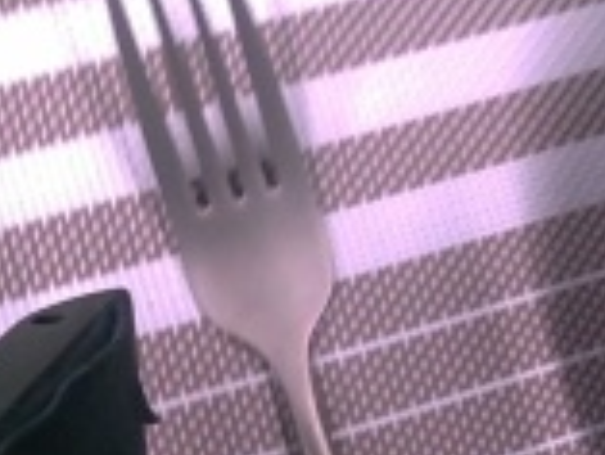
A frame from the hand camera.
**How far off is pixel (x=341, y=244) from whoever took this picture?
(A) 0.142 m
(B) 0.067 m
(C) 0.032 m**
(A) 0.142 m

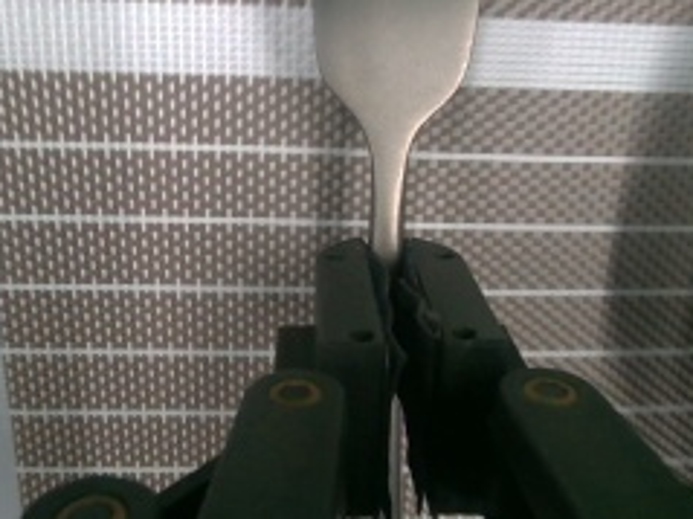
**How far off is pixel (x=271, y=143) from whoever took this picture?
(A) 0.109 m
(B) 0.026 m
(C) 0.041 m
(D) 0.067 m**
(A) 0.109 m

